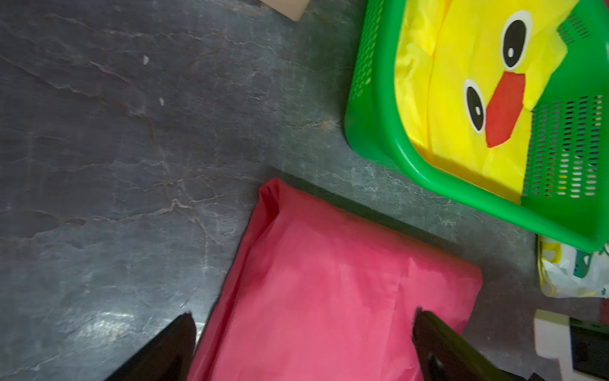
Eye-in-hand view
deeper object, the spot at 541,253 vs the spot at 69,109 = spot at 541,253
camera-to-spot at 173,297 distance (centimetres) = 17.3
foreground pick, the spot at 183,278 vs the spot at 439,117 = spot at 183,278
